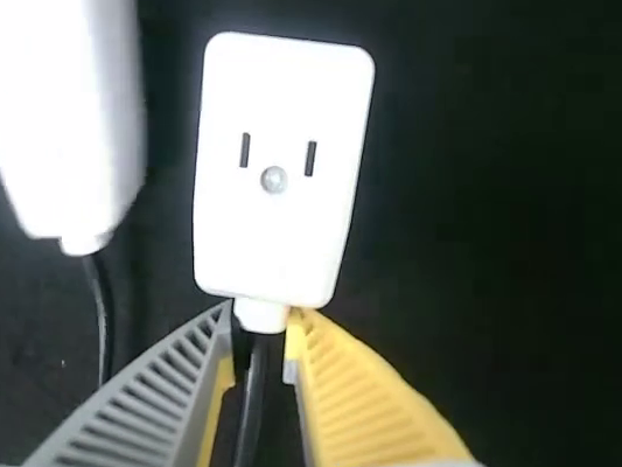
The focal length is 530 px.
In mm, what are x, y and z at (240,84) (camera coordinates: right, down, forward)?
(-12, -26, 92)

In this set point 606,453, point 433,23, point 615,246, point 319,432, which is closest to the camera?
point 319,432

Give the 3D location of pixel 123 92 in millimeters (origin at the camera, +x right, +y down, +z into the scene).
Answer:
(-35, -26, 96)

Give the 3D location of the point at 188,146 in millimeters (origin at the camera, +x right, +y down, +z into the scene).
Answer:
(-29, -21, 125)

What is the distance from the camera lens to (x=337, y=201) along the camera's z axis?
0.099m

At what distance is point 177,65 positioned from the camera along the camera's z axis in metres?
0.118

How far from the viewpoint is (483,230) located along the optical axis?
141mm

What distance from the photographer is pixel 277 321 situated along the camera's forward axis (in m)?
0.115

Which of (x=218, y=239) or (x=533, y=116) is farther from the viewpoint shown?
(x=533, y=116)

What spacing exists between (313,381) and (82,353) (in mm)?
82

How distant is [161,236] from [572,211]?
105 mm

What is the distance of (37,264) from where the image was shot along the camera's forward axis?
0.442 ft

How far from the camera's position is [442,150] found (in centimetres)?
13.1

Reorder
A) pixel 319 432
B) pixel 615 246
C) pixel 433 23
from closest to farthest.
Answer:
pixel 319 432 < pixel 433 23 < pixel 615 246

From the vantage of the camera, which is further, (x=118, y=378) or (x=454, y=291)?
(x=454, y=291)

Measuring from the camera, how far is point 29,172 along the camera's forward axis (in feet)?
0.305

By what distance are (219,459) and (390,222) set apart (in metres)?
0.093

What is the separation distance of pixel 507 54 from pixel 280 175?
63mm

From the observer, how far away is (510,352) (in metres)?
0.157

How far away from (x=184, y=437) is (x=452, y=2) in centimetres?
10.2

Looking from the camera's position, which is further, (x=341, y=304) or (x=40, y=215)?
(x=341, y=304)

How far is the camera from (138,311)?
0.143 metres
